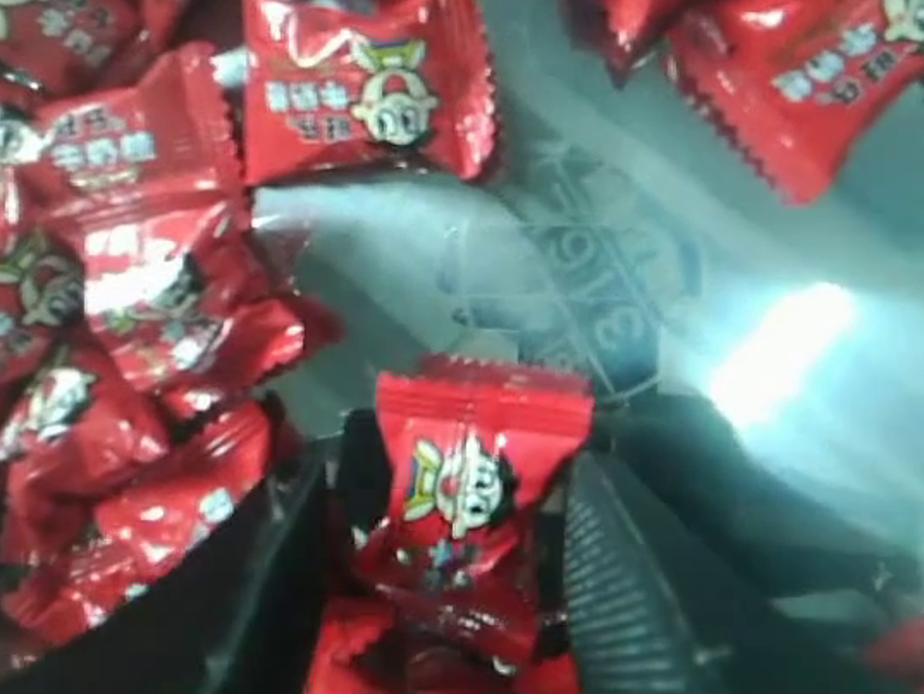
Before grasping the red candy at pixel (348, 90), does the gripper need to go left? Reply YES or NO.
YES
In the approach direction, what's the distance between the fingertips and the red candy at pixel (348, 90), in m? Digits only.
0.021
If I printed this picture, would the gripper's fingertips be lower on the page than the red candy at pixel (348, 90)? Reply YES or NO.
YES
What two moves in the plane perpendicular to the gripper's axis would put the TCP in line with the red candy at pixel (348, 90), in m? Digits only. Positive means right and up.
(-0.014, 0.056)
